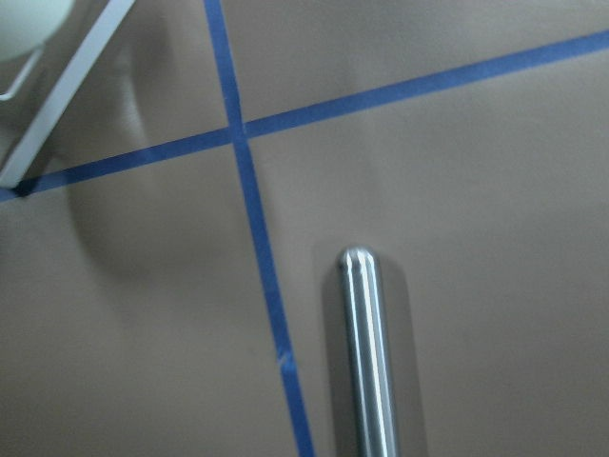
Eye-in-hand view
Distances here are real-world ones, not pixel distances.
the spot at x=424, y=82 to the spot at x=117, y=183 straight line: 0.191 m.
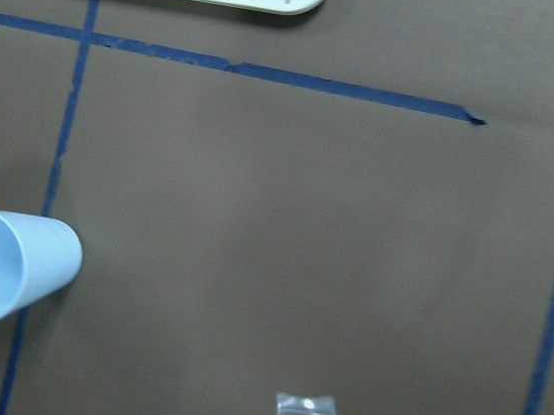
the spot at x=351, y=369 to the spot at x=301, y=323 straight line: 0.049 m.
